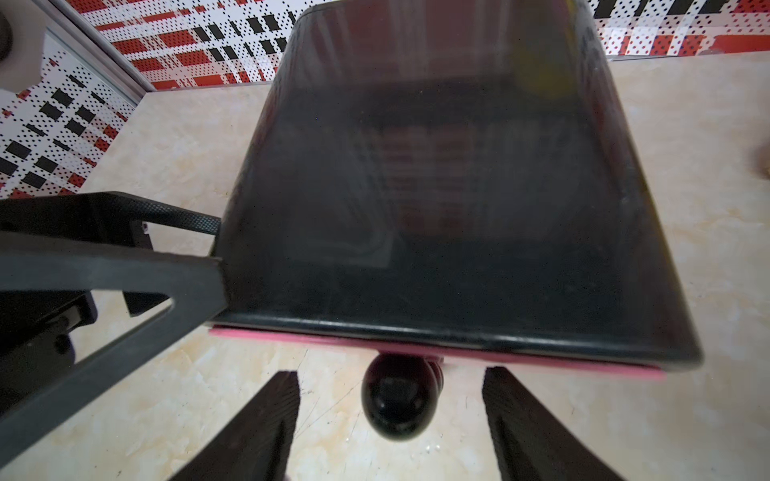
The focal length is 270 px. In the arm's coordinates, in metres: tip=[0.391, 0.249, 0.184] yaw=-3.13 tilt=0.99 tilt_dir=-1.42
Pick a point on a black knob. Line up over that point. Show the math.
Black knob: pixel (396, 400)
Spot straight below the gripper: (394, 391)
Offset right in the picture ≈ 0.000 m
Offset up in the picture ≈ -0.003 m
Picture right, in the arm's axes = (cos(yaw), sin(yaw)) = (cos(-3.13), sin(-3.13)) = (-1.000, -0.012)
Picture up, in the arm's axes = (-sin(yaw), cos(yaw)) = (0.012, -1.000)
Move = offset right × picture right + offset up × picture up = 0.000 × (-1.000, -0.012) + (-0.003) × (0.012, -1.000) = (0.000, 0.003) m
New position = tip + move = (0.391, 0.249) + (0.000, 0.003) = (0.391, 0.252) m
Distance to move = √(0.000² + 0.003²) = 0.003 m
Lined up before the move (within 0.02 m)? 0.003 < 0.02, so yes
